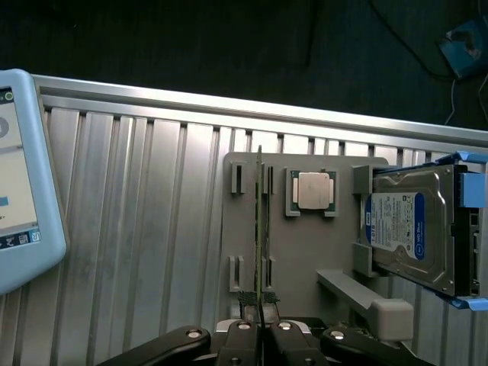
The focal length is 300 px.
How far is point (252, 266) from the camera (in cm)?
35.5
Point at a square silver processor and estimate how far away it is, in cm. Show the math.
Location: (314, 184)
Endpoints: (311, 172), (311, 209)
Apparent span = 209 - 172 = 37 px
Real span: about 4.3 cm
Distance from the camera = focal length * real span / apparent span = 300 * 4.3 / 37 = 34.9 cm
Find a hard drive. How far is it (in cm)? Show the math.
Location: (415, 225)
Endpoints: (418, 167), (420, 283)
Apparent span = sqrt((420 - 418)^2 + (283 - 167)^2) = 116 px
Real span: about 10.2 cm
Distance from the camera = focal length * real span / apparent span = 300 * 10.2 / 116 = 26.4 cm
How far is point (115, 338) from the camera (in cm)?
34.4
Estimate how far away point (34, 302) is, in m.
0.337
